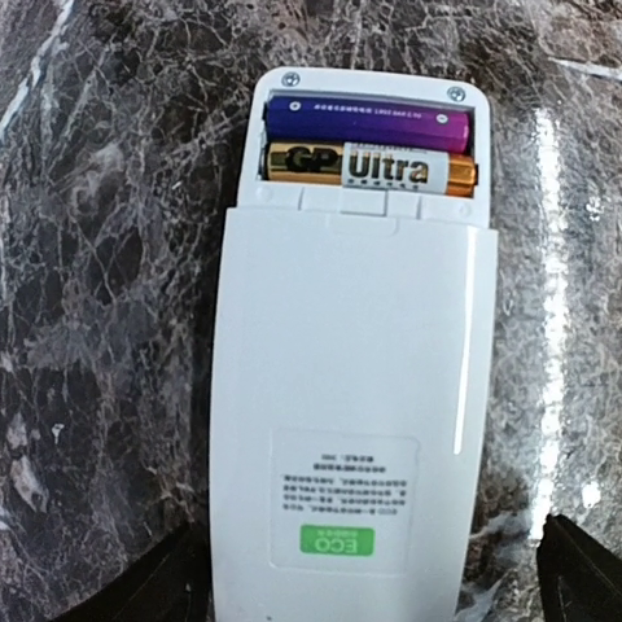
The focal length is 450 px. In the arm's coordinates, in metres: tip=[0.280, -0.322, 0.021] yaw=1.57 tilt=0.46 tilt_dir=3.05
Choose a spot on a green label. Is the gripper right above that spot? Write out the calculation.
Green label: at (319, 541)
Spot straight below the gripper: (375, 548)
Gap right in the image ≈ -0.012 m
Gap up in the image ≈ 0.008 m
Image right, in the arm's axes = (cos(yaw), sin(yaw)) = (cos(1.57), sin(1.57)) = (0.001, 1.000)
Image up, in the arm's axes = (-sin(yaw), cos(yaw)) = (-1.000, 0.001)
Move = gap right · image right + gap up · image up = -0.012 · (0.001, 1.000) + 0.008 · (-1.000, 0.001) = (-0.008, -0.012) m
Target = tip + move = (0.280, -0.322) + (-0.008, -0.012) = (0.272, -0.334) m
Length of the move = √((-0.008)² + (-0.012)²) = 0.014 m
Lined up (within 0.02 m)? 0.014 < 0.02, so yes
